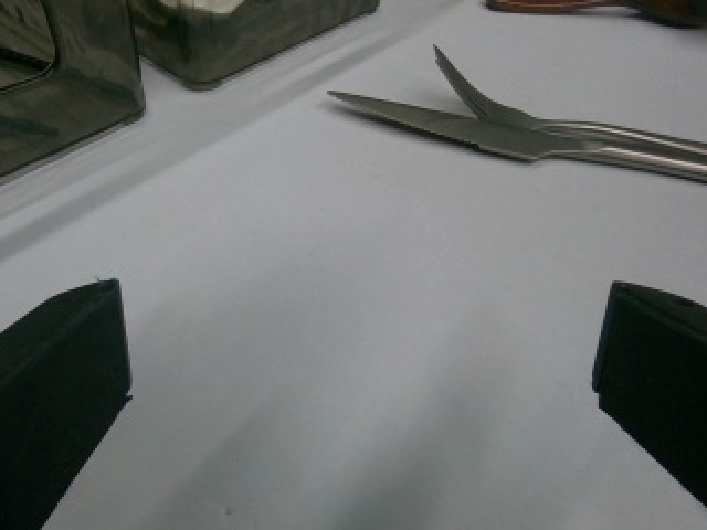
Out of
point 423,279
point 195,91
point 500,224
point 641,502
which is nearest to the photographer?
point 641,502

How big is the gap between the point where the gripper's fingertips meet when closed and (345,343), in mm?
39

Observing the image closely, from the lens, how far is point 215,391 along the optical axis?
13.2 cm

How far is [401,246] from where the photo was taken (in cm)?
17.8

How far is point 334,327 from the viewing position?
0.15 meters

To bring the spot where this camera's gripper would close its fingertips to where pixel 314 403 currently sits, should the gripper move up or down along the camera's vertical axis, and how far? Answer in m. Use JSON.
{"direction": "down", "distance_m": 0.032}

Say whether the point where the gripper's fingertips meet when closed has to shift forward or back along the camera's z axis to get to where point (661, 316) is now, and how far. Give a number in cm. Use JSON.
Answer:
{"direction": "back", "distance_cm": 3.7}

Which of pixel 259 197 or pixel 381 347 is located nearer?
pixel 381 347

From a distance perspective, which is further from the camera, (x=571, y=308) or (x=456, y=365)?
(x=571, y=308)

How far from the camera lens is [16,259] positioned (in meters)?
0.15

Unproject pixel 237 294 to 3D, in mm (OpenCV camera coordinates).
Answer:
(-38, 10, 153)

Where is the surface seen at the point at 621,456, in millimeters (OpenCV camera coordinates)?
(77, 55, 142)

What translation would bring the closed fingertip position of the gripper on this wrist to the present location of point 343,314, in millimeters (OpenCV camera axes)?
(-5, 8, 41)

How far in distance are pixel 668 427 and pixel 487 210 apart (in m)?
0.13

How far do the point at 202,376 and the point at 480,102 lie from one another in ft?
0.59

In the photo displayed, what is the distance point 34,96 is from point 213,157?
0.07m

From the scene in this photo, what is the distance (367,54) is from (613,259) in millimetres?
163

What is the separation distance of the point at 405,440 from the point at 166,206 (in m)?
0.12

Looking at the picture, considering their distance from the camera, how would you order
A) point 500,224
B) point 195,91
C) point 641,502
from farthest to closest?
point 195,91 → point 500,224 → point 641,502

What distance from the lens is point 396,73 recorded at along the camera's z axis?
25.5 centimetres

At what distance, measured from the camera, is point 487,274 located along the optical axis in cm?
17.7

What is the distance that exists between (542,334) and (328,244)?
79mm

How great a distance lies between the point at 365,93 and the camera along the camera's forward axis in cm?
23.8

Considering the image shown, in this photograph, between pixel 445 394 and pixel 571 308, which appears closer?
pixel 445 394

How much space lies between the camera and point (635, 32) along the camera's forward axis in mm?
337

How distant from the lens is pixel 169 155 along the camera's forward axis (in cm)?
18.8

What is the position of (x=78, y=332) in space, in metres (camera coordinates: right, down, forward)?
(-0.041, 0.010, 0.068)
